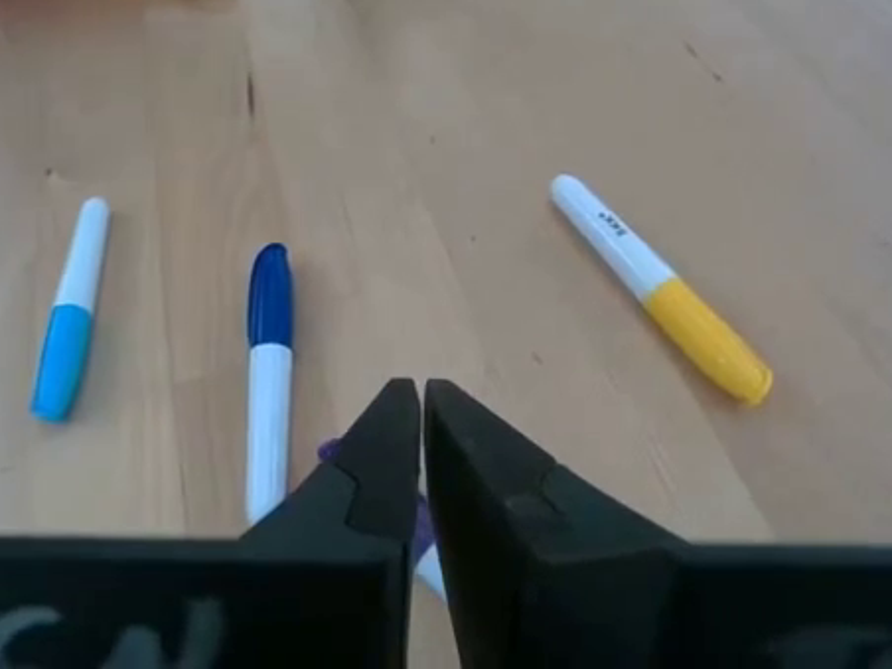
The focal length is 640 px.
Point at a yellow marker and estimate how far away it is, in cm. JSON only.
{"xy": [685, 316], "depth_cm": 17.2}
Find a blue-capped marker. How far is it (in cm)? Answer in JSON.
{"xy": [68, 340], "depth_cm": 20.1}
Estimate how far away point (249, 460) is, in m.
0.174
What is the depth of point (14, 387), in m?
0.207
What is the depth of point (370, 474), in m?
0.072
